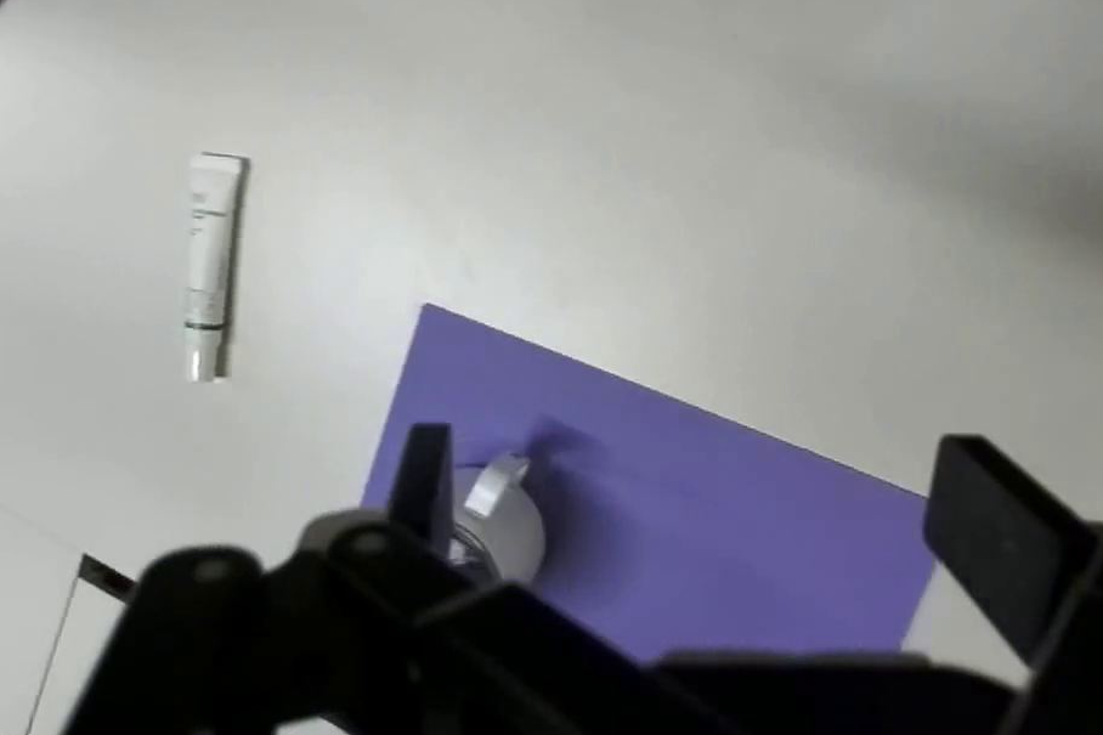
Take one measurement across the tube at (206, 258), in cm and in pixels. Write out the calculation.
Physical size ≈ 14.6 cm
Endpoints: (191, 380), (219, 155)
Size in the image = sqrt((219 - 191)^2 + (380 - 155)^2) = 227 px
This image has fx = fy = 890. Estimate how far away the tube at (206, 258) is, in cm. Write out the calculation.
Depth = focal length * physical size / size in the image = 890 * 14.6 / 227 = 57.2 cm
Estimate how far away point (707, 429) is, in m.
0.511
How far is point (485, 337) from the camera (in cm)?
53.8
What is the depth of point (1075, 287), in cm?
45.9
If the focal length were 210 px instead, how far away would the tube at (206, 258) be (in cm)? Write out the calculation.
Depth = focal length * physical size / size in the image = 210 * 14.6 / 227 = 13.5 cm
